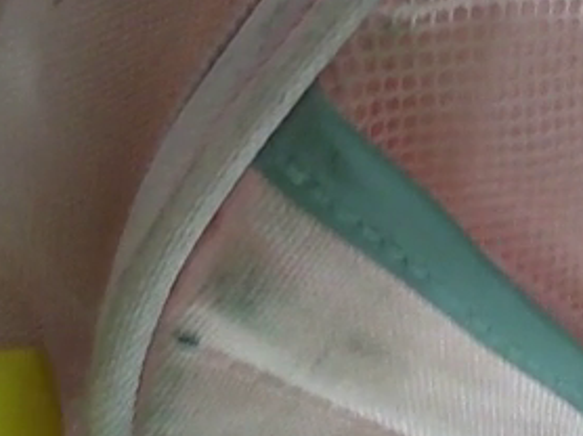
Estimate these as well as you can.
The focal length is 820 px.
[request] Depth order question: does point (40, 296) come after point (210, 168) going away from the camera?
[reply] yes
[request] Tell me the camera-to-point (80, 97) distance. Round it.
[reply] around 4 inches
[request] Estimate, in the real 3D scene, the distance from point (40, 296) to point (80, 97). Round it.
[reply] around 1 inch
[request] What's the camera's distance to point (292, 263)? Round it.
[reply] around 4 inches
